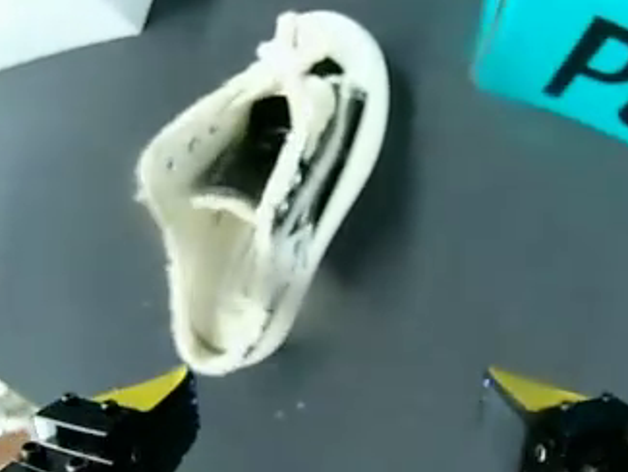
proximity winner the point at (578, 349) vs the point at (130, 82) ... point at (578, 349)
larger camera distance the point at (66, 109) or the point at (172, 256) ... point at (66, 109)
camera range to the point at (590, 64) (centimetres) ... 18.9
depth reading for the point at (302, 144) (centimetres) ... 21.1
